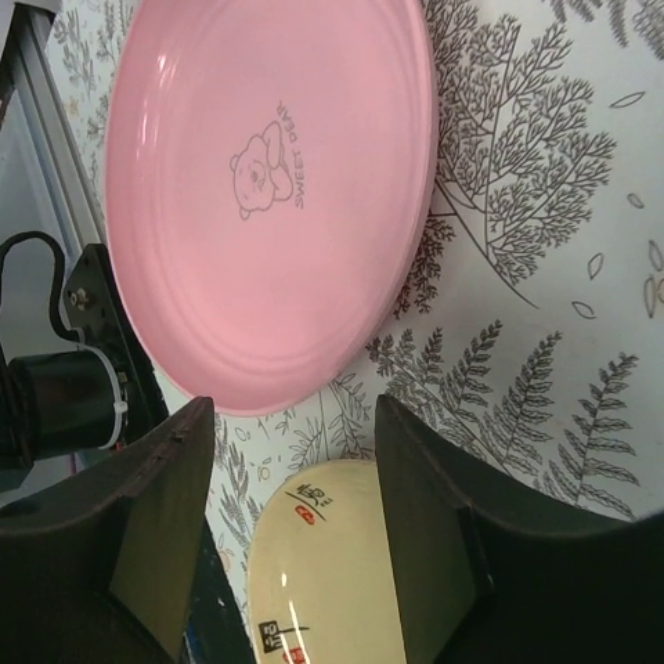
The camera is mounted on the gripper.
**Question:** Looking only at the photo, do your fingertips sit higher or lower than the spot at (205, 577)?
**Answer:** The fingertips are higher in the photo.

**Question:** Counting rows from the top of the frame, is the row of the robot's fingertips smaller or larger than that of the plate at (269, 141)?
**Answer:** The row number is larger for the robot's fingertips.

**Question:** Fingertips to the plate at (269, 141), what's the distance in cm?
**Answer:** Around 12.7 cm, I'd say.

